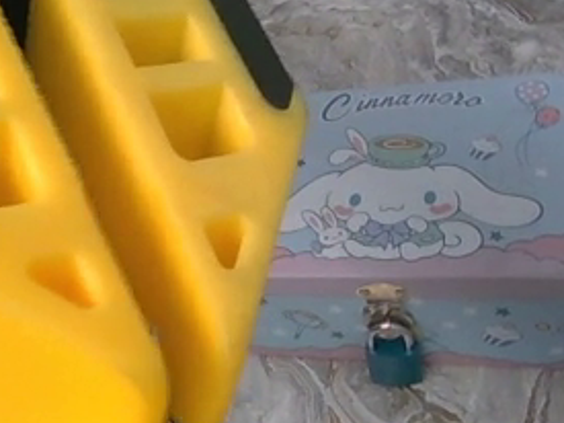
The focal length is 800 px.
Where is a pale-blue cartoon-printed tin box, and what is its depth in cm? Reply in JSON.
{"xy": [446, 191], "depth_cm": 36.7}
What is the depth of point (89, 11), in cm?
9.9
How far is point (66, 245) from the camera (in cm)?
7.7
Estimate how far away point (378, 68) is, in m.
0.554
